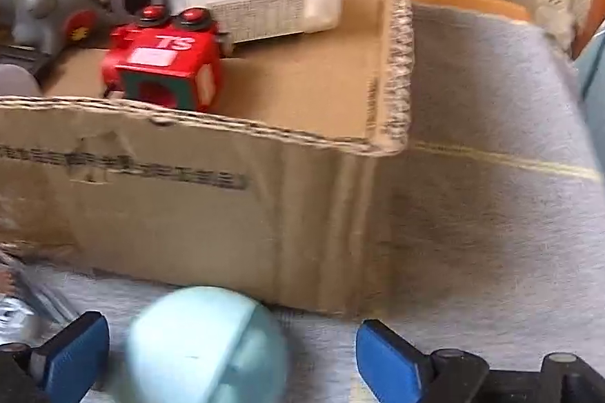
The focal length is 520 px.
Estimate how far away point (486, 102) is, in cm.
25.6
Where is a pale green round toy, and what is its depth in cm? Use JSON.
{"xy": [199, 381], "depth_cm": 11.8}
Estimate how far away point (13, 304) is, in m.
0.170
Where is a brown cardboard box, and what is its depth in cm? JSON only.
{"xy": [256, 198], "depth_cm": 13.2}
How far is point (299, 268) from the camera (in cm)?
14.9
